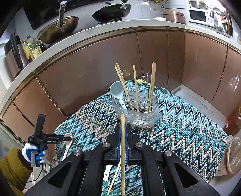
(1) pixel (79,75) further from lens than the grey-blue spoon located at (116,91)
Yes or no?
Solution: yes
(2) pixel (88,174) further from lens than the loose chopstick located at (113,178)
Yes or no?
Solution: no
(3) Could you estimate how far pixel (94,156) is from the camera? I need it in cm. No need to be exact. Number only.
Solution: 6
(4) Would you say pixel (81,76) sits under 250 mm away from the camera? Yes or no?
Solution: no
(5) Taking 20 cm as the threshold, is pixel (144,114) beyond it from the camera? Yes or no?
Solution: yes
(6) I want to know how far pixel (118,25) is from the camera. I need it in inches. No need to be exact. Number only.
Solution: 13
